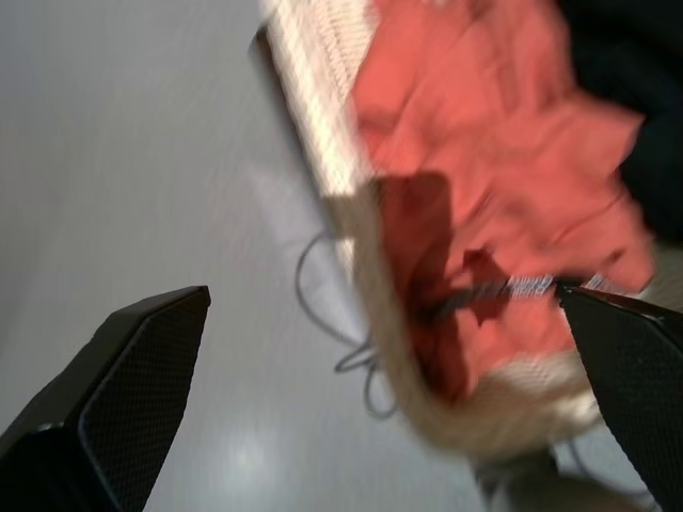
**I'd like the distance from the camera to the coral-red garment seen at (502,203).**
I'd say 23.3 cm.

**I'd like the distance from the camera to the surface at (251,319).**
I'd say 64.0 cm.

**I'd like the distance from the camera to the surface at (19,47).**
I'd say 69.1 cm.

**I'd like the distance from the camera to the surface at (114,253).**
I'd say 67.0 cm.

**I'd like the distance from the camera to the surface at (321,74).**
I'd say 21.4 cm.

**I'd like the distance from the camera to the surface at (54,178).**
I'd say 68.5 cm.

